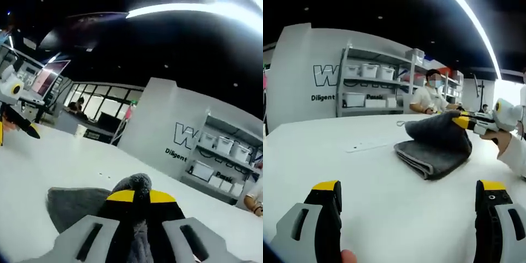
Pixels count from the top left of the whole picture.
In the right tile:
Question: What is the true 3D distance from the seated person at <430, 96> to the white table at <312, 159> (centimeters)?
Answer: 159.6 centimeters

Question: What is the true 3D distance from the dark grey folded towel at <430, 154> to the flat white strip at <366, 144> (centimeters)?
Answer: 20.7 centimeters

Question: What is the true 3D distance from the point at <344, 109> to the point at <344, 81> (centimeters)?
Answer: 78.1 centimeters

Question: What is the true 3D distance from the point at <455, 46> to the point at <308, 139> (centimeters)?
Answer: 413.8 centimeters

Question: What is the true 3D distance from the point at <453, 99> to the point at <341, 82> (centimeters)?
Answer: 454.7 centimeters

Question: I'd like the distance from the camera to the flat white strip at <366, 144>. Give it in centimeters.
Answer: 38.1 centimeters

